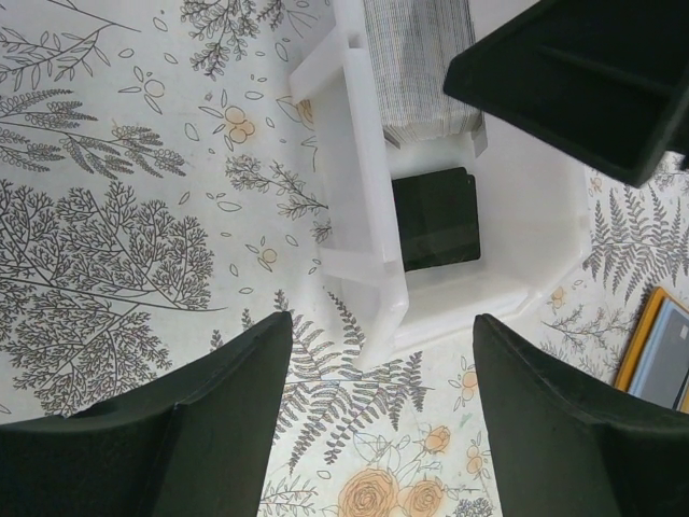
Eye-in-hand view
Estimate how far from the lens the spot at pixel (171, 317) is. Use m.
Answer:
0.230
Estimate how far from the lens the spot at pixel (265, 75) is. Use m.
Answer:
0.240
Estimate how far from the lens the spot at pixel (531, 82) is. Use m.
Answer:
0.140
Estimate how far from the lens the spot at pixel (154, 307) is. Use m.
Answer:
0.227
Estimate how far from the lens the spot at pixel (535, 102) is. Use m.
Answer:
0.140
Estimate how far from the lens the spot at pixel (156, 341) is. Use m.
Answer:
0.229
